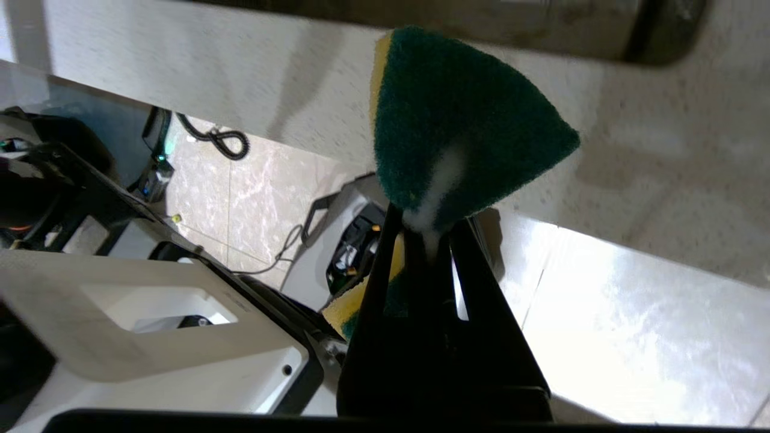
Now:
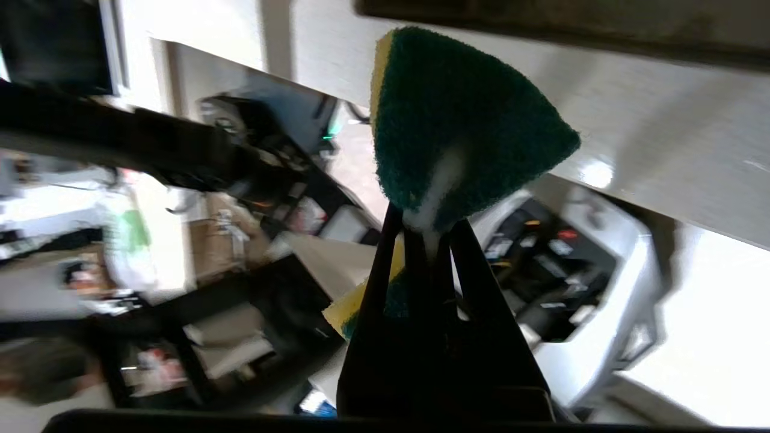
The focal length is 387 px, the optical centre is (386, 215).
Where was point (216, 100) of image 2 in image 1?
[5, 116]
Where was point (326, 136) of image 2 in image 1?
[160, 156]
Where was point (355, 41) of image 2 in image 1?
[109, 20]
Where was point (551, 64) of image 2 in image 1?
[304, 40]
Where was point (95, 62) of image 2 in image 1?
out of view
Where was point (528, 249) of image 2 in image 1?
[373, 255]
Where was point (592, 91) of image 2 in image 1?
[343, 66]
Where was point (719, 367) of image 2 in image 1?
[541, 337]
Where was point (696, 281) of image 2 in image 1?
[517, 265]
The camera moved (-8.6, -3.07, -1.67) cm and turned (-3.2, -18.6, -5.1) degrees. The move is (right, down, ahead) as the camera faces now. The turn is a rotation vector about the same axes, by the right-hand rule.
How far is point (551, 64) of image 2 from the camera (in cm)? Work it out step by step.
Match in image 1: (304, 40)
Lens distortion: small
Without the rotation = (304, 40) rotated by (3.2, 18.6, 5.1) degrees = (448, 14)
Parallax in x = 448 − 551 = -103 px
Pixels from centre = 448 − 386 = 62 px
Depth = (focal length × move right − pixels from centre × move ahead) ÷ parallax = (387 × (-8.6) − 62 × (-1.67)) ÷ (-103) = (-3328.2 − (-103.54)) ÷ (-103) = -3224.66 ÷ (-103) = 31.3 cm
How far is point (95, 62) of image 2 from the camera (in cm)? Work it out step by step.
Match in image 1: out of view, so can't triangulate
Depth ≈ 115.8 cm
